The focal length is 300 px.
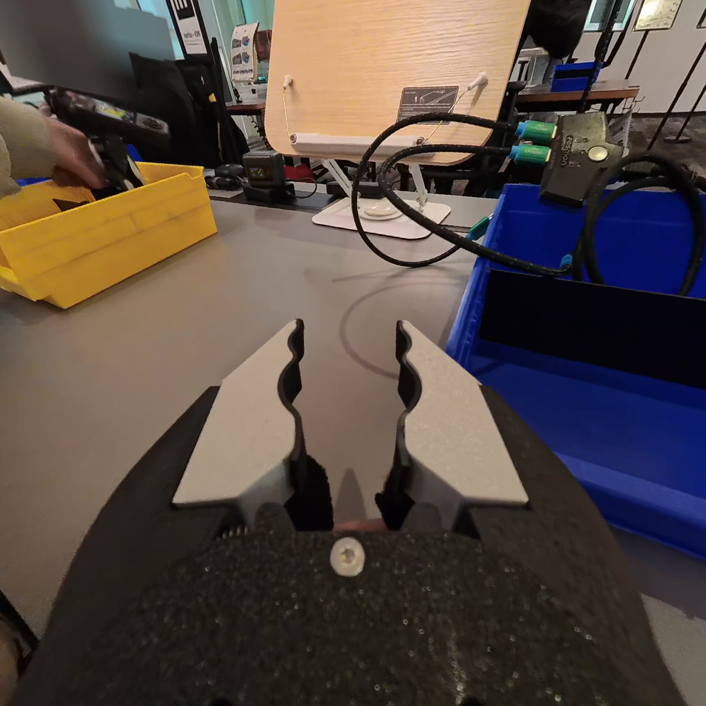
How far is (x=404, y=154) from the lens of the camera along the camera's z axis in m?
0.279

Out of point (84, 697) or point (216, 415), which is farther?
point (216, 415)

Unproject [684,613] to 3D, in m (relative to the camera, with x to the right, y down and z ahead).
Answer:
(0.162, 0.127, 0.145)

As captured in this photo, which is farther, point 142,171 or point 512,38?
point 142,171

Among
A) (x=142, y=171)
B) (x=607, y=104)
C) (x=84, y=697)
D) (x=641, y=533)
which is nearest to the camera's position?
(x=84, y=697)

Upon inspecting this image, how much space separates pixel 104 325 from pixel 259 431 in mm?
392

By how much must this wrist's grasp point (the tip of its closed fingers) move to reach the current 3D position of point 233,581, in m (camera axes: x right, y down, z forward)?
(-0.018, 0.051, -0.106)

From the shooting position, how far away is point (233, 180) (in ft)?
2.366

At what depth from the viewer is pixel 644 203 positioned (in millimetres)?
276

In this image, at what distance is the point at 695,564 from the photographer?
158 mm

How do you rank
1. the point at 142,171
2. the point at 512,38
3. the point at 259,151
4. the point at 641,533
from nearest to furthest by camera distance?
the point at 641,533 → the point at 512,38 → the point at 142,171 → the point at 259,151

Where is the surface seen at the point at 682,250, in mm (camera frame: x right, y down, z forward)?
(315, -97, 283)

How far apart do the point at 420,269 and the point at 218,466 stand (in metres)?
0.383

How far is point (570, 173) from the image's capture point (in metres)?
0.269

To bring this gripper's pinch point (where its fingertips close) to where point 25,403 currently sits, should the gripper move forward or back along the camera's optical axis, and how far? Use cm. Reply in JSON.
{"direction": "forward", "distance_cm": 11.8}

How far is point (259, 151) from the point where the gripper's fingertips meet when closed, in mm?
649

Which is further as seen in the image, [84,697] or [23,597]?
[23,597]

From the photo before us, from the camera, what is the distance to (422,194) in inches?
19.92

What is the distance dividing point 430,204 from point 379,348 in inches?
16.13

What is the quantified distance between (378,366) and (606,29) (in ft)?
6.388

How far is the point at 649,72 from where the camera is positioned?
355.5 centimetres

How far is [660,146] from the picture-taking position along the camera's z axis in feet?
10.761

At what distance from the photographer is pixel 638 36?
284.5 centimetres

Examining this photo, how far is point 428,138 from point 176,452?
0.419 metres

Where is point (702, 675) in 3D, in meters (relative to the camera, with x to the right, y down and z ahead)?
(0.154, 0.142, 0.130)

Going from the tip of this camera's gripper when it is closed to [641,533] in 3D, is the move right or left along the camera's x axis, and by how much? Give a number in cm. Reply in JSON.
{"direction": "right", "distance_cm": 14.4}

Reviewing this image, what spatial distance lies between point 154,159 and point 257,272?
3.350ft
